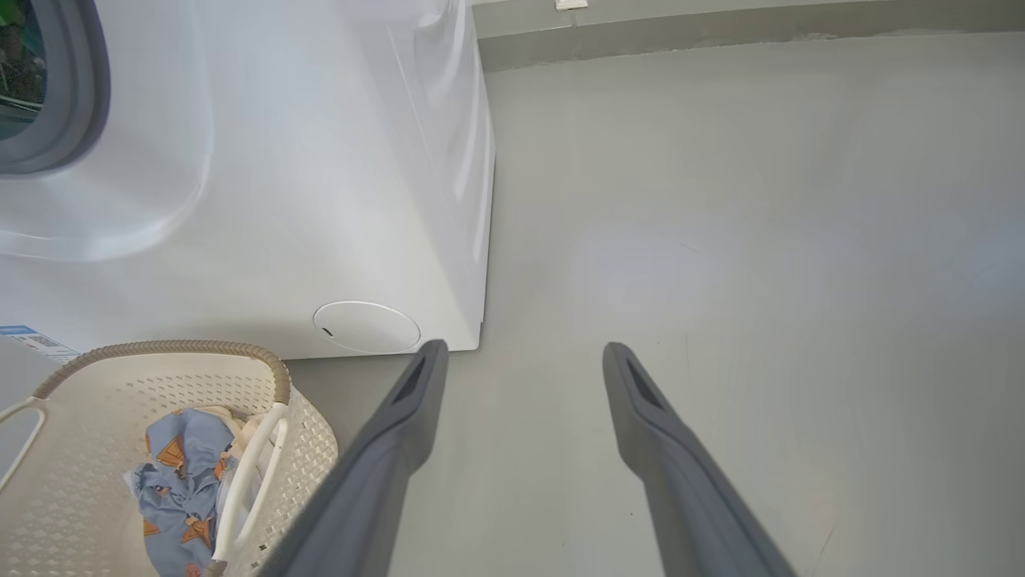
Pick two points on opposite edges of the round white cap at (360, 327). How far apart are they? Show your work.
Physical size ≈ 11.1 cm
Edge pixels: (315, 327), (418, 327)
Size in pixels = 418 - 315 = 103 px
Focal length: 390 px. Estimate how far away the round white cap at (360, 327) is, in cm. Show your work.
Depth = focal length · physical size / size in pixels = 390 · 11.1 / 103 = 42.0 cm
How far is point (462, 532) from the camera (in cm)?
35.6
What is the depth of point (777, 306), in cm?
44.4
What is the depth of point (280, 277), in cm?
34.2
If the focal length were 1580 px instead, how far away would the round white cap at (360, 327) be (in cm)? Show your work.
Depth = focal length · physical size / size in pixels = 1580 · 11.1 / 103 = 170.3 cm
